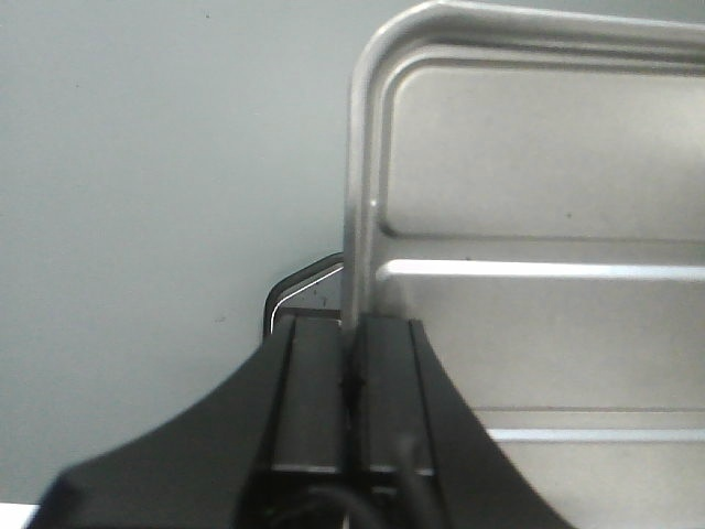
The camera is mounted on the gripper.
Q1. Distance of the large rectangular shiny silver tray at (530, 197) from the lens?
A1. Roughly 12.3 cm.

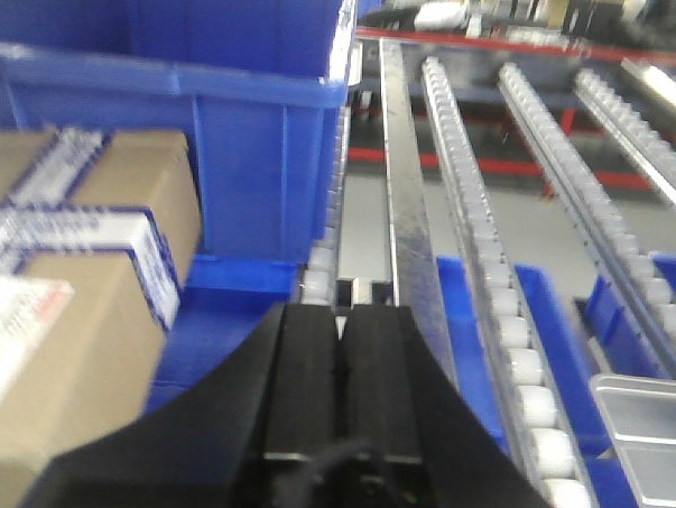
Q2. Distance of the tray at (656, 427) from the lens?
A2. Roughly 37.8 cm.

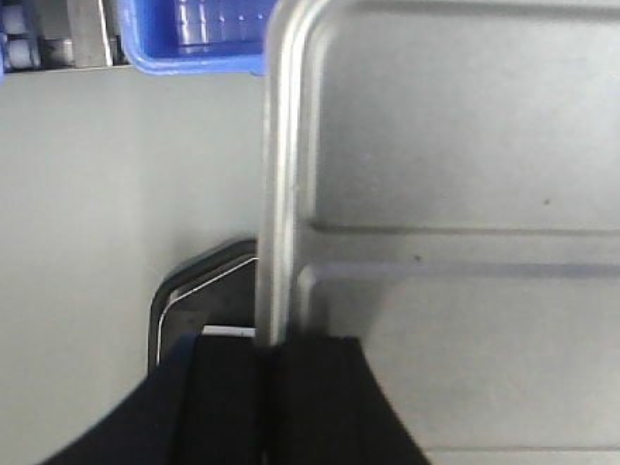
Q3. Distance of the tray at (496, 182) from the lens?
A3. Roughly 12.5 cm.

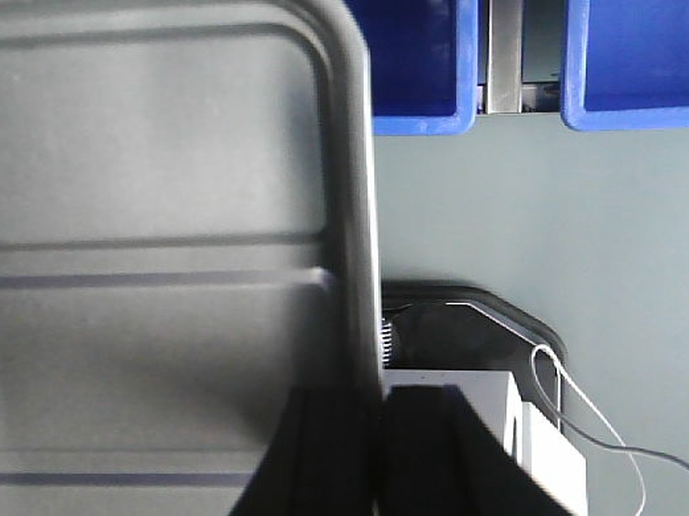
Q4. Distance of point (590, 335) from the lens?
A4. Roughly 97.3 cm.

